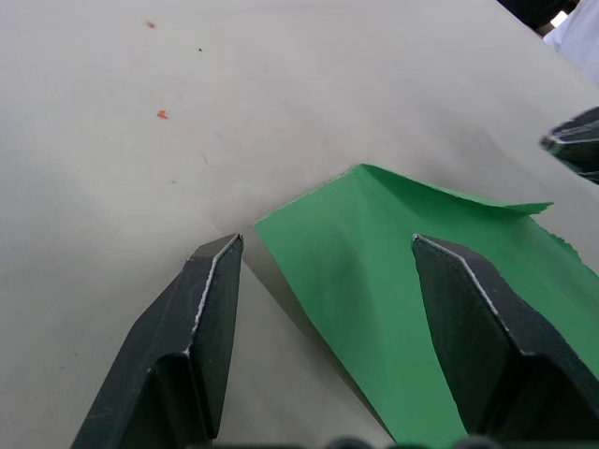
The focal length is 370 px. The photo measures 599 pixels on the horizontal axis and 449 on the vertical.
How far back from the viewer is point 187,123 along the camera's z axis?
152 mm

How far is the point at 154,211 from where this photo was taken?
123 mm

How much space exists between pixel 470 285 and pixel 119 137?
0.415ft

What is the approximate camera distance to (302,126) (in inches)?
7.12

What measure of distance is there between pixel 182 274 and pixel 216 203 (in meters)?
0.065

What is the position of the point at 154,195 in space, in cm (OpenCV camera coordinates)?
(-5.0, -1.0, 12.7)

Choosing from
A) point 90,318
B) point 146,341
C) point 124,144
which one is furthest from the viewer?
point 124,144

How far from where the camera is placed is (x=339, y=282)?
0.127 meters

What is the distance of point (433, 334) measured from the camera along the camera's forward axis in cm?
8.7

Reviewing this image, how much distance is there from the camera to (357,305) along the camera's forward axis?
0.407 ft

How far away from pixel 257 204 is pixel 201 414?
86 millimetres

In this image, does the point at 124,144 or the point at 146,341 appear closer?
the point at 146,341

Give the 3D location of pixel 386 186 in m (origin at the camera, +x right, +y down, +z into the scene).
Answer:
(0.038, -0.016, 0.162)

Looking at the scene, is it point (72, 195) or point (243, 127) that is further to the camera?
point (243, 127)

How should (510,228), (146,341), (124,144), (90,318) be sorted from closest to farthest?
(146,341)
(90,318)
(124,144)
(510,228)

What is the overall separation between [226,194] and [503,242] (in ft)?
0.426

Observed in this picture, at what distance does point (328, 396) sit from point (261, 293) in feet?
0.120

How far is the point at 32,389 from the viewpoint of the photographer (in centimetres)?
8.5

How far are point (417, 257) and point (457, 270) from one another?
24 millimetres

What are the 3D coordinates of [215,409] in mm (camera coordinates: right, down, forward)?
(-16, 35, 69)

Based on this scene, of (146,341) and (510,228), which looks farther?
(510,228)

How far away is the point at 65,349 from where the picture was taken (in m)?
0.092

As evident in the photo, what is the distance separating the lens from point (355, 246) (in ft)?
0.461
